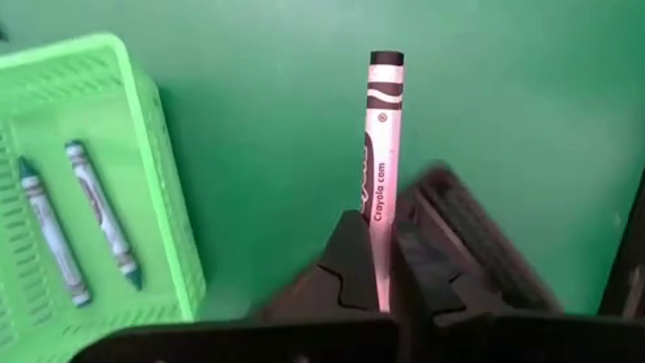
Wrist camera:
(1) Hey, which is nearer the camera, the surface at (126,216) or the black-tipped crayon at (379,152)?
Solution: the black-tipped crayon at (379,152)
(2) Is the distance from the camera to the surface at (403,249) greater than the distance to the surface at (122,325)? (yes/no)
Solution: no
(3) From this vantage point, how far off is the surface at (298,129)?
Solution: 0.237 m
